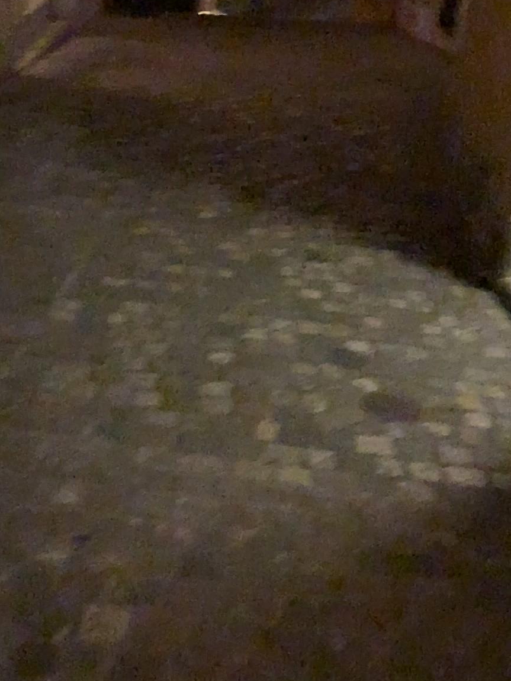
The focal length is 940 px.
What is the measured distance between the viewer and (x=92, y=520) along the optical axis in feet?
6.75

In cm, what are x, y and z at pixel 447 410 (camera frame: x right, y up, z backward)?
(55, -20, -275)

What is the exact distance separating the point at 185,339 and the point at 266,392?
40 centimetres

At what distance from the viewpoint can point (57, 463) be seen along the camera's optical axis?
7.38ft

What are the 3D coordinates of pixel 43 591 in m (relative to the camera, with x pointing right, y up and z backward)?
(-0.41, -0.49, -1.82)

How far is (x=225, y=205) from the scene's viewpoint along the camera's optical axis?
14.2 ft

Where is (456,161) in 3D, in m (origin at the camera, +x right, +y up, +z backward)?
(0.87, 0.78, -4.14)

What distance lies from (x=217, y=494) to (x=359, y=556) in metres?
0.37

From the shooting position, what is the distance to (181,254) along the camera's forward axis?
3.69 m

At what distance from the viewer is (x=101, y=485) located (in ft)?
7.16

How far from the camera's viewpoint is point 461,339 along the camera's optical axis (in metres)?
3.25

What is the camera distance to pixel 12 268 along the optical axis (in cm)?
334

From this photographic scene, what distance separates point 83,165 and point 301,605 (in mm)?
3331

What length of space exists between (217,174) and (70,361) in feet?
7.41

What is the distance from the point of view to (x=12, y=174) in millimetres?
4429

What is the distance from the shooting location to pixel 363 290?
356 centimetres
